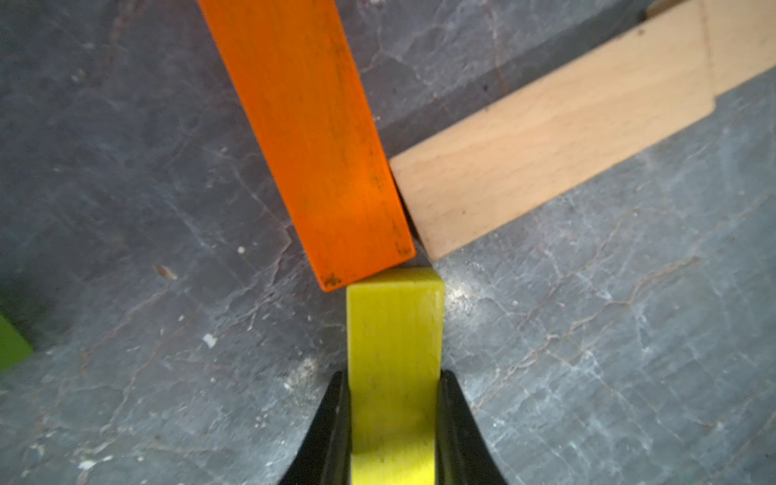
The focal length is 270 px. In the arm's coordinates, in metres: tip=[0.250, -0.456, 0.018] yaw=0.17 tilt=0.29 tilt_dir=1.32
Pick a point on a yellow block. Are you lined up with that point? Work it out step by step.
Yellow block: at (397, 300)
Where the gripper would land: (391, 388)
Error right in the image ≈ 0.000 m
Error up in the image ≈ 0.036 m
Image right, in the arm's axes = (cos(yaw), sin(yaw)) = (cos(0.17), sin(0.17)) = (0.986, 0.169)
Image up, in the arm's axes = (-sin(yaw), cos(yaw)) = (-0.169, 0.986)
Move = error right · image right + error up · image up = 0.000 · (0.986, 0.169) + 0.036 · (-0.169, 0.986) = (-0.006, 0.035) m
Goal = tip + move = (0.250, -0.456) + (-0.006, 0.035) = (0.244, -0.421) m
Distance to move = √((-0.006)² + 0.035²) = 0.036 m
Lined up (within 0.02 m)? 0.036 ≥ 0.02, so no
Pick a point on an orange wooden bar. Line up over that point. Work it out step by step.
Orange wooden bar: at (281, 43)
Where the gripper would land: (391, 388)
Error right in the image ≈ -0.027 m
Error up in the image ≈ 0.097 m
Image right, in the arm's axes = (cos(yaw), sin(yaw)) = (cos(0.17), sin(0.17)) = (0.986, 0.169)
Image up, in the arm's axes = (-sin(yaw), cos(yaw)) = (-0.169, 0.986)
Move = error right · image right + error up · image up = -0.027 · (0.986, 0.169) + 0.097 · (-0.169, 0.986) = (-0.043, 0.091) m
Goal = tip + move = (0.250, -0.456) + (-0.043, 0.091) = (0.207, -0.365) m
Distance to move = √((-0.043)² + 0.091²) = 0.101 m
Lined up to begin with (within 0.02 m)? 0.101 ≥ 0.02, so no
